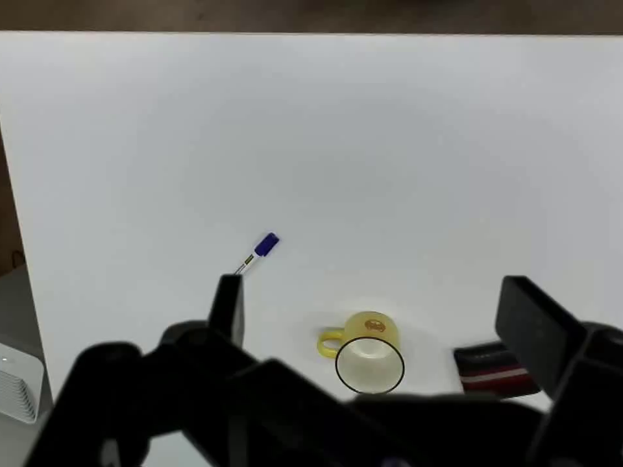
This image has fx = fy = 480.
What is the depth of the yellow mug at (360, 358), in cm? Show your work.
Physical size ≈ 10.1 cm
Endpoints: (337, 372), (398, 337)
Apparent size = sqrt((398 - 337)^2 + (372 - 337)^2) = 70 px
Depth = focal length * physical size / apparent size = 480 * 10.1 / 70 = 69.3 cm
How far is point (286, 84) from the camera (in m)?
0.640
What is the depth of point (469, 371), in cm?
70.6
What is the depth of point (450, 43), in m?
0.585
